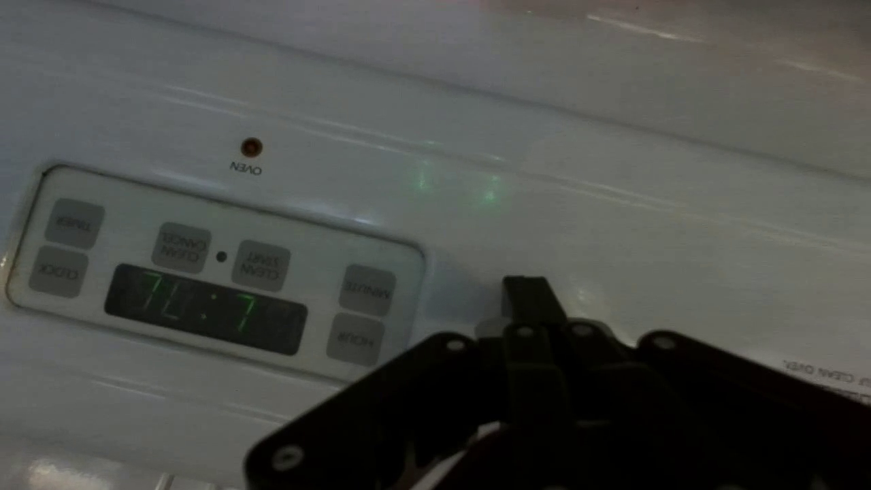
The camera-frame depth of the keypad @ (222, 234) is 0.183 m.
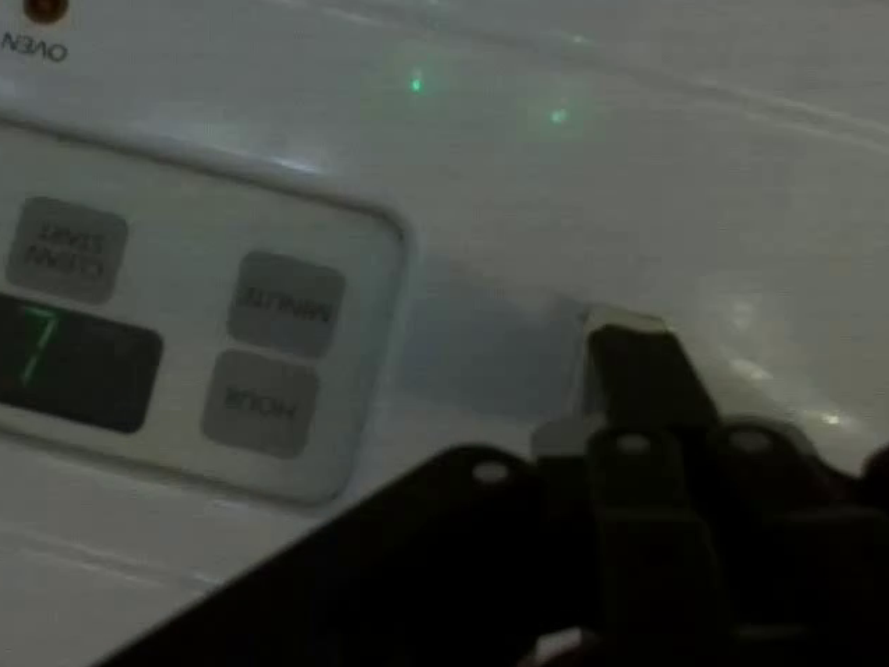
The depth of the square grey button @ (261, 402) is 0.180 m.
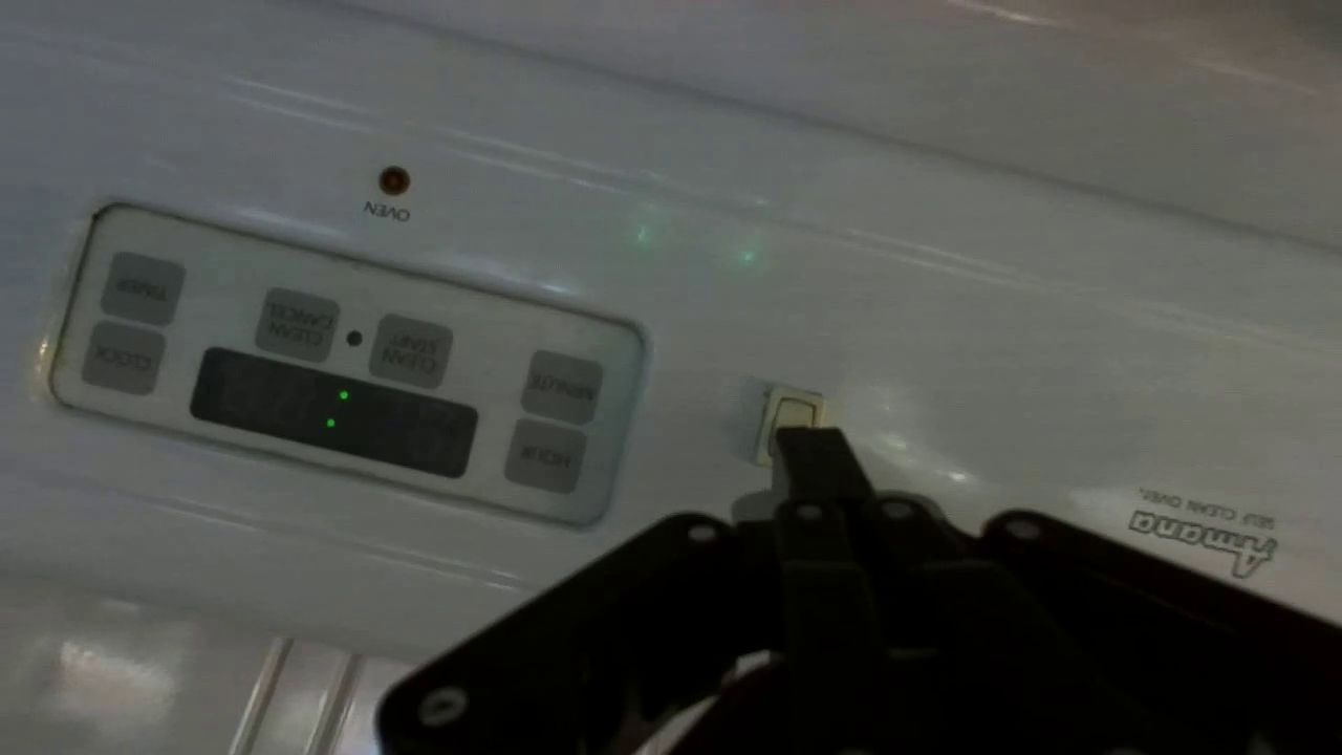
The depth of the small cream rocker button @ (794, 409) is 0.198 m.
